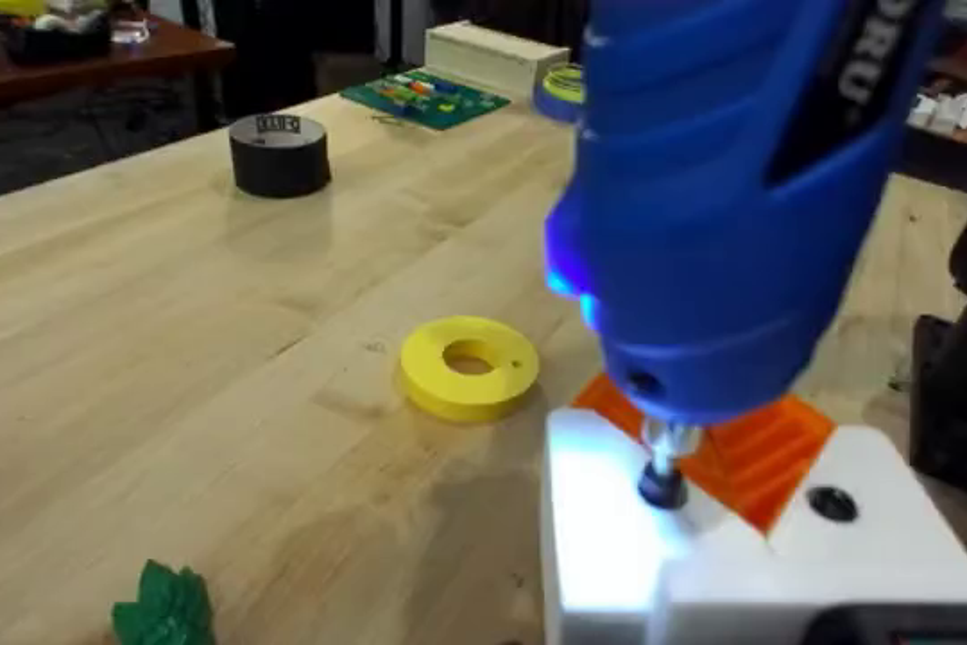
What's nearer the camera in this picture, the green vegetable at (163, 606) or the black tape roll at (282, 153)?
The green vegetable
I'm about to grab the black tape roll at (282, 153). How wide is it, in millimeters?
~82 millimetres
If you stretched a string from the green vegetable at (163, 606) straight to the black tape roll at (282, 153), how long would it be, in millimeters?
~414 millimetres
